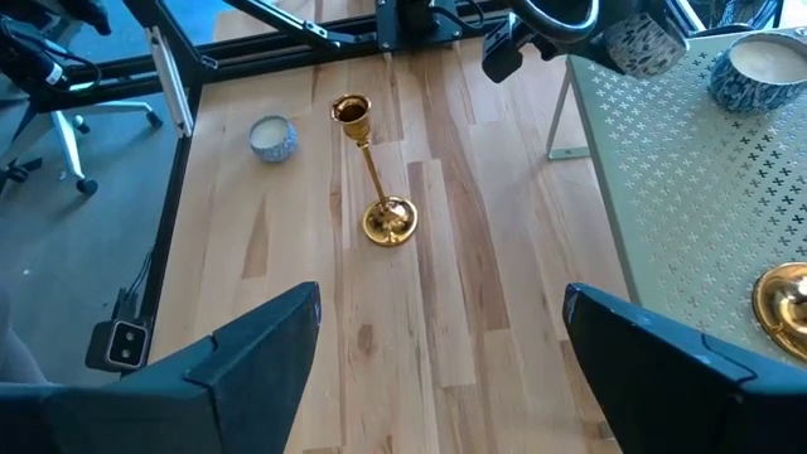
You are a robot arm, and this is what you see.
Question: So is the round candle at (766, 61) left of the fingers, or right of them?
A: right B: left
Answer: A

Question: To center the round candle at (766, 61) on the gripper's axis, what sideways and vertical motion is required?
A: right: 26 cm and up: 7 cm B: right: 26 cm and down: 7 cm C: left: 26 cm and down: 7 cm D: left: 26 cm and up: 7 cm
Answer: A

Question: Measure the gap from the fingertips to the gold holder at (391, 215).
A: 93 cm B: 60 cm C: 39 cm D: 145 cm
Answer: C

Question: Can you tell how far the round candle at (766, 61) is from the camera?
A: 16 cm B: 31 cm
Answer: B

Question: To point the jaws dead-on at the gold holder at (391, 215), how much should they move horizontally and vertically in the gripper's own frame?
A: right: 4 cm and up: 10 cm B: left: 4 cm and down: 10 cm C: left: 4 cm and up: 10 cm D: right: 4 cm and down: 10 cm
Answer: B

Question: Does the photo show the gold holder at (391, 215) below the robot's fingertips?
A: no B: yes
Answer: A

